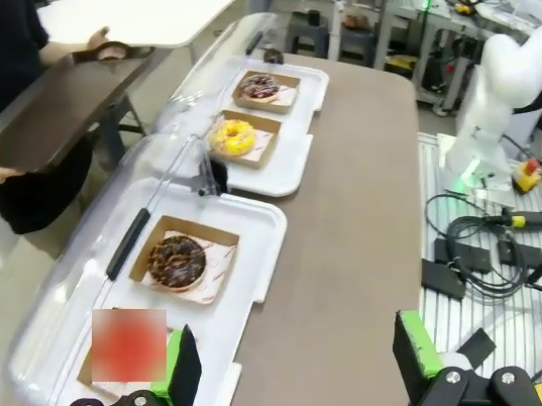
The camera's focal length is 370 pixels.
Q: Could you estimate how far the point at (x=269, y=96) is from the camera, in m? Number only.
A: 0.833
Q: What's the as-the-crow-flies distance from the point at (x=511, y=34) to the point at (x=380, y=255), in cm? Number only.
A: 200.2
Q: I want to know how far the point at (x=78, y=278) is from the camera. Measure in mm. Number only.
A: 367
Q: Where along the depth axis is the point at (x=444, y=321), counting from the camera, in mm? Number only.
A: 671
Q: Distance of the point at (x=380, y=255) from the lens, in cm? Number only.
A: 60.4
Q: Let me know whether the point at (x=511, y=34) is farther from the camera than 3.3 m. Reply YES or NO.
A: NO
